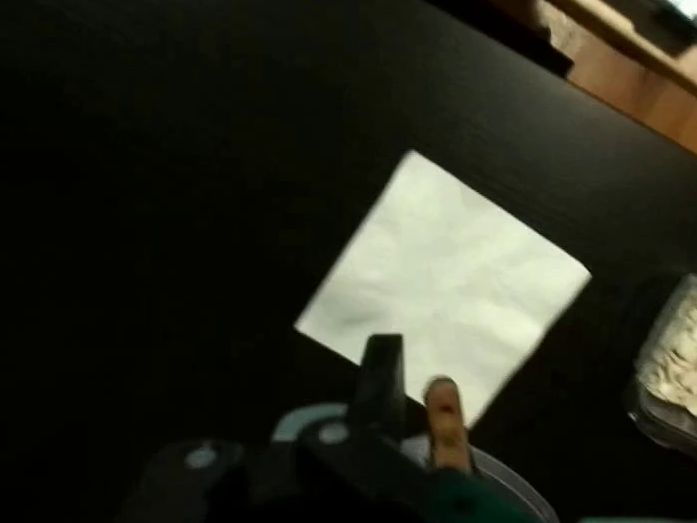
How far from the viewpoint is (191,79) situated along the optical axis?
0.552m

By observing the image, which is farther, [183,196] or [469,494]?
[183,196]

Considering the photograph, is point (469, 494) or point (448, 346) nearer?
point (469, 494)

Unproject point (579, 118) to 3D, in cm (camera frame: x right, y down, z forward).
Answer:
(17.3, -10.8, 53.8)

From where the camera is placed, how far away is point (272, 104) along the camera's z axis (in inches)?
21.71

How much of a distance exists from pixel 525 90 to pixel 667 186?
0.134 m

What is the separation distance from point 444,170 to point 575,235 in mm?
114

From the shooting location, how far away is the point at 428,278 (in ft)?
1.885

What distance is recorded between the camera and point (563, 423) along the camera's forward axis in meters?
0.584

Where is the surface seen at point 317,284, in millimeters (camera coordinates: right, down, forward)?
(-23, 18, 580)

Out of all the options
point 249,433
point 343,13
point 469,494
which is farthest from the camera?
point 249,433

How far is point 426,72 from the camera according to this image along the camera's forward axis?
0.539m

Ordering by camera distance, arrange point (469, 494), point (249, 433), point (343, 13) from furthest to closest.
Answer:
point (249, 433), point (343, 13), point (469, 494)

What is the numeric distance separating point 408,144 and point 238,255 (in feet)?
0.505

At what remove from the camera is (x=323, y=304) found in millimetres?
583

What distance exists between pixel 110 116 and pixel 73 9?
74mm

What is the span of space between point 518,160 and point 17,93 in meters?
0.360

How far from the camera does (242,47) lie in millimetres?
545

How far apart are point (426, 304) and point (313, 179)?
5.12 inches

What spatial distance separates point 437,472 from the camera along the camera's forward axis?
0.097 m

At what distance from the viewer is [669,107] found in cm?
129.8

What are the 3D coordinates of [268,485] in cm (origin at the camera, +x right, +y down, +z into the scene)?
(-1.2, 3.4, 11.3)

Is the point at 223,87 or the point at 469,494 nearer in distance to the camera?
the point at 469,494
